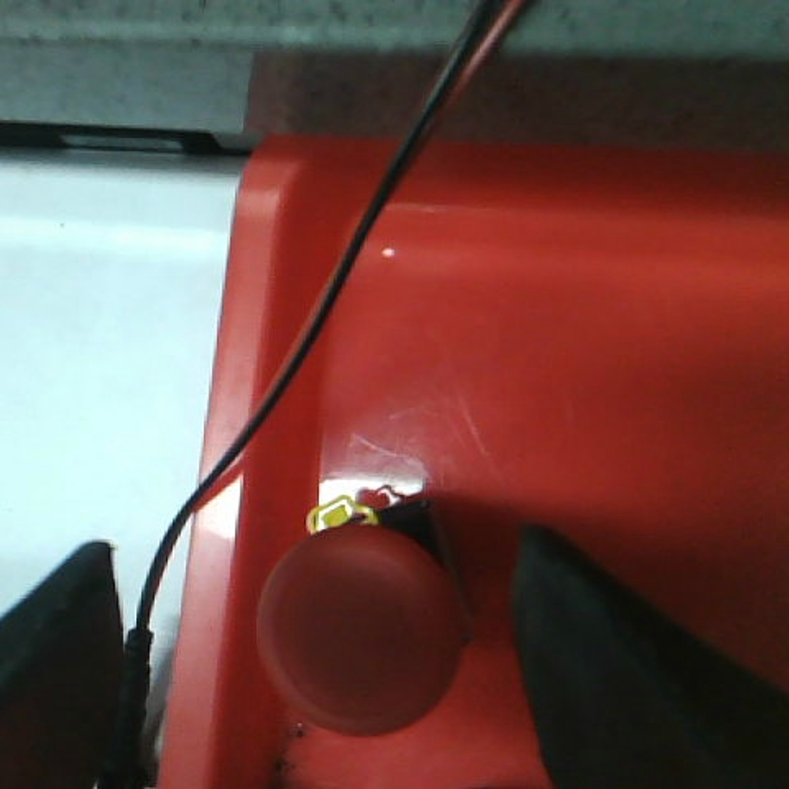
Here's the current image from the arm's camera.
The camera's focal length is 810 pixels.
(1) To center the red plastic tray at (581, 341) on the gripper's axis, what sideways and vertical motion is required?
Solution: right 2.7 inches; up 0.1 inches
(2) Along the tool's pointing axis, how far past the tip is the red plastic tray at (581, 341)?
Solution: approx. 4.3 inches
